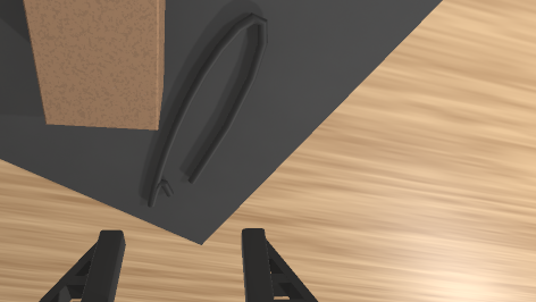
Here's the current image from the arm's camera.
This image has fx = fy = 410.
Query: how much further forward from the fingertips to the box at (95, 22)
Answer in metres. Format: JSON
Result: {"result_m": 0.069}
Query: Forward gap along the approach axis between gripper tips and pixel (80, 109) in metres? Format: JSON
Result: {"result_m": 0.068}
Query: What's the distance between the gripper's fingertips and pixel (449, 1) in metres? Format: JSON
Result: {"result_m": 0.182}
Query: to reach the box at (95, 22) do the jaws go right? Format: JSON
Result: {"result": false}
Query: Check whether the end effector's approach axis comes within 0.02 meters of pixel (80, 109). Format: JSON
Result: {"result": false}
